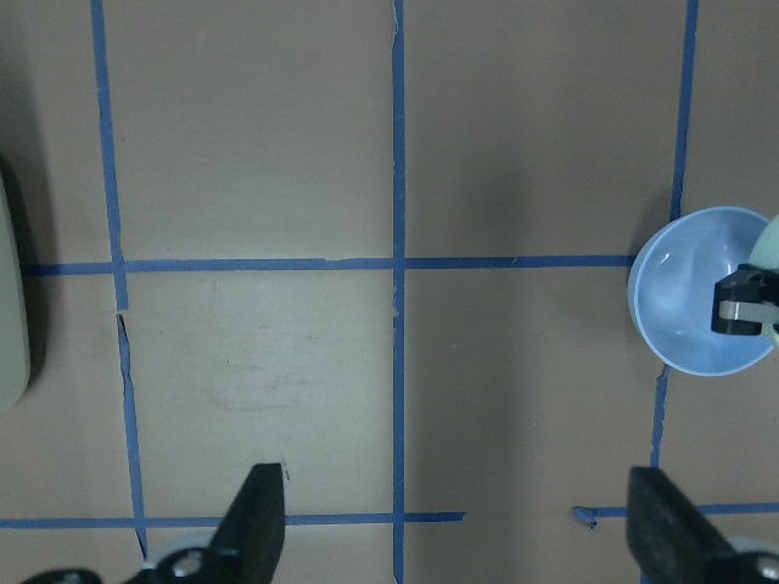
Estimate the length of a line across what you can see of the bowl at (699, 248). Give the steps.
Actual span ≈ 13.0 cm
Edges: (696, 211), (702, 374)
Apparent span = √((702 − 696)² + (374 − 211)²) = 163 px
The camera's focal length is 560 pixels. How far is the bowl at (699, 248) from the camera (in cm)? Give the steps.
Distance = focal length × actual span / apparent span = 560 × 13.0 / 163 = 44.7 cm
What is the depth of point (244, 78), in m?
0.460
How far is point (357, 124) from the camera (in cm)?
46.8
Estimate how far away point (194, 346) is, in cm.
49.8
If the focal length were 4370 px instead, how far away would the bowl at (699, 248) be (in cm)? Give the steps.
Distance = focal length × actual span / apparent span = 4370 × 13.0 / 163 = 348.5 cm
